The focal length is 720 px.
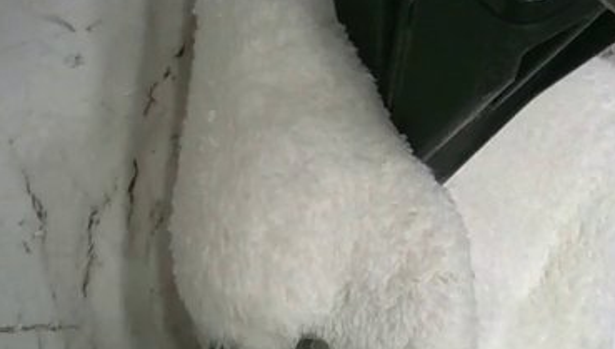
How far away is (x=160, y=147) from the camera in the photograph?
6.15 inches

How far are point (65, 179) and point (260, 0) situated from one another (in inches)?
2.06

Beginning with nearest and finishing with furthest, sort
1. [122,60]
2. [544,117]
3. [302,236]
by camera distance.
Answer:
[302,236], [122,60], [544,117]

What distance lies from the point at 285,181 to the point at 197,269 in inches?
0.91

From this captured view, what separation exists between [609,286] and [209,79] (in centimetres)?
14.6

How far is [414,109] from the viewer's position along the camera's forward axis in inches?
5.51

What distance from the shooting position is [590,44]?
0.492 feet

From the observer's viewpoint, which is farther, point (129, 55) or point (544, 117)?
point (544, 117)

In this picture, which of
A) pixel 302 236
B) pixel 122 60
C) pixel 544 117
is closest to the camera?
pixel 302 236

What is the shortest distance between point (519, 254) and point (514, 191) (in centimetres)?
1.9

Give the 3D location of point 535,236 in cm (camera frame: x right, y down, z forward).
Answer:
(6.8, 1.9, 21.3)

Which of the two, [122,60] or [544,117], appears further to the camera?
[544,117]

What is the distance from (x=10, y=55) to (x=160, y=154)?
0.115 ft

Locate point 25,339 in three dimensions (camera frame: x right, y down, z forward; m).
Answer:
(-0.053, 0.031, 0.132)

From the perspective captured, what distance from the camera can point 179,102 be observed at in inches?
6.32

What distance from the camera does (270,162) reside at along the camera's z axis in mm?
136

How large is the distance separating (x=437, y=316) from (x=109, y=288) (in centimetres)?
6.6

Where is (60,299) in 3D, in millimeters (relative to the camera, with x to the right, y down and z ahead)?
(-48, 24, 138)

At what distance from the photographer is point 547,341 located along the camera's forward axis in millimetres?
212

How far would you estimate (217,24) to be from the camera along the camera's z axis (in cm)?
15.1

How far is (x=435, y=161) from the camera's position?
0.506 ft

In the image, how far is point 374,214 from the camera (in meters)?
0.14
